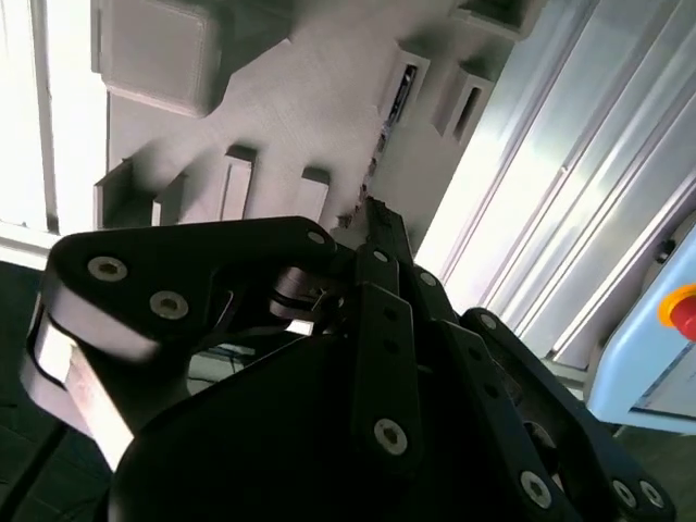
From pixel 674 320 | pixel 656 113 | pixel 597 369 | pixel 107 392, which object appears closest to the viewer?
pixel 107 392

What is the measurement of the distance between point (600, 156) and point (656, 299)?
10.2 cm

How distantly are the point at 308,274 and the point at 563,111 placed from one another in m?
0.217

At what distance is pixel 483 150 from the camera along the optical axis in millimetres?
265

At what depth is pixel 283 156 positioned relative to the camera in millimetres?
262

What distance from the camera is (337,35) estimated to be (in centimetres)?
22.6

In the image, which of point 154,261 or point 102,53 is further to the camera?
point 102,53

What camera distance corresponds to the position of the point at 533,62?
0.778ft

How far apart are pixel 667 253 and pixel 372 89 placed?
217 mm

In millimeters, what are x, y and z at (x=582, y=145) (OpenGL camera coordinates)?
(144, 69, -262)

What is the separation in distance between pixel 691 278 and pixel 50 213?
1.395 feet

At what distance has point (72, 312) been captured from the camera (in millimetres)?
72

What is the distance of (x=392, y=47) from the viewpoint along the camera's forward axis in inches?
9.01

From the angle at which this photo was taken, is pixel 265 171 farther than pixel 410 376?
Yes

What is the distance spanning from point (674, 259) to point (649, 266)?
4.2 cm

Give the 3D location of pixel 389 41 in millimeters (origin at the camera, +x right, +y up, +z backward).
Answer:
(23, 115, -228)

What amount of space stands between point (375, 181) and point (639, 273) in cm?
20.7

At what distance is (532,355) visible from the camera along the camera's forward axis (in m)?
0.117

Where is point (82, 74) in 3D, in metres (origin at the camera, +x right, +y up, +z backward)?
(-0.152, 0.105, -0.245)

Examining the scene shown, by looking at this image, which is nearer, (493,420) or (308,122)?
(493,420)

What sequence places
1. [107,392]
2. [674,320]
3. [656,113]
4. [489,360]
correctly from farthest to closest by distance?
1. [674,320]
2. [656,113]
3. [489,360]
4. [107,392]

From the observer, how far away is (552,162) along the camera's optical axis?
0.880 ft

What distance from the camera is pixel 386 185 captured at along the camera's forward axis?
0.893ft
